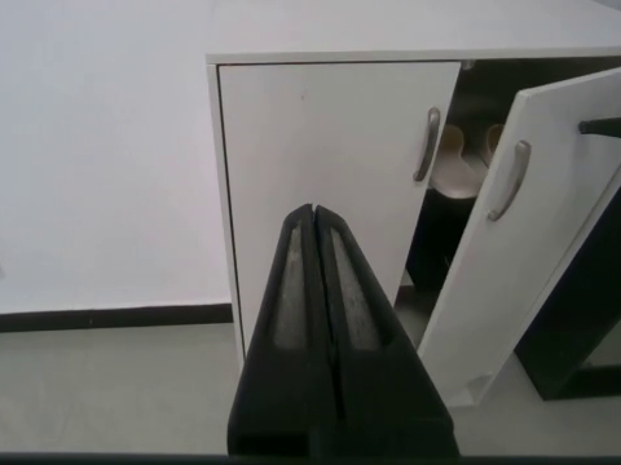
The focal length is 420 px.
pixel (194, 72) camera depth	0.753 m
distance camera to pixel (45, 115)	0.767 m
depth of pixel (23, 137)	0.786 m
